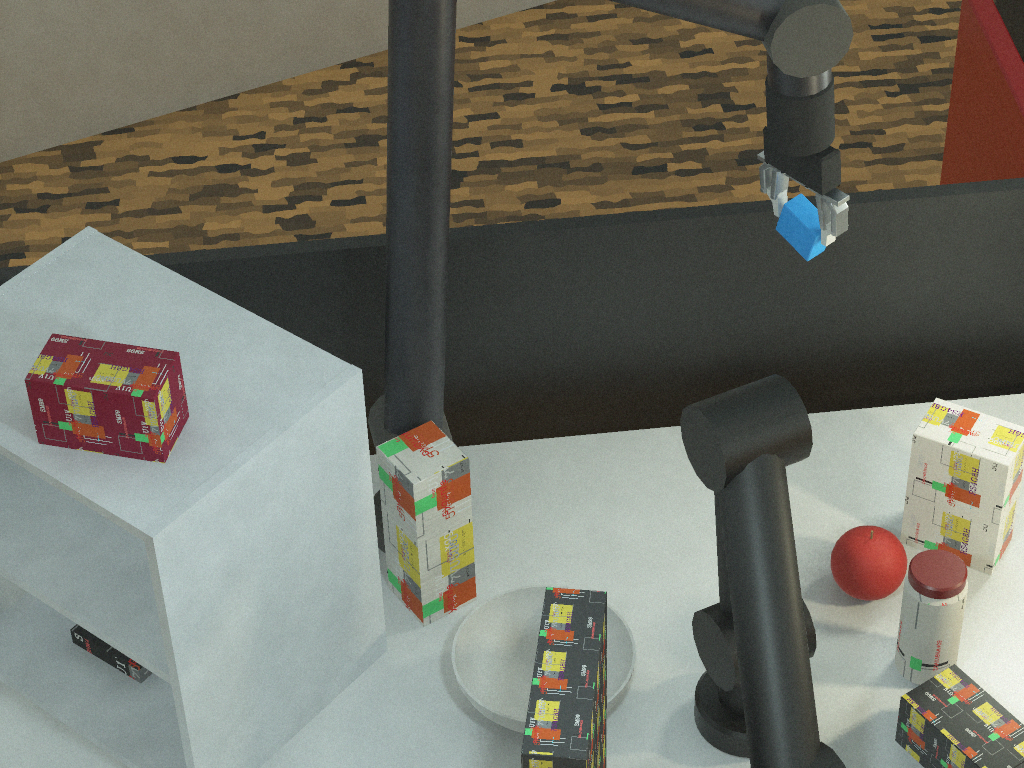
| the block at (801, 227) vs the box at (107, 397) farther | The block |
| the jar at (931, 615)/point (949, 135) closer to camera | The jar at (931, 615) |
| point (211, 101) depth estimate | 4.66m |
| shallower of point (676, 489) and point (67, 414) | Point (67, 414) |
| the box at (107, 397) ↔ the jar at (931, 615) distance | 0.82m |
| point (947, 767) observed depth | 2.21m |
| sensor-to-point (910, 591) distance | 2.25m |
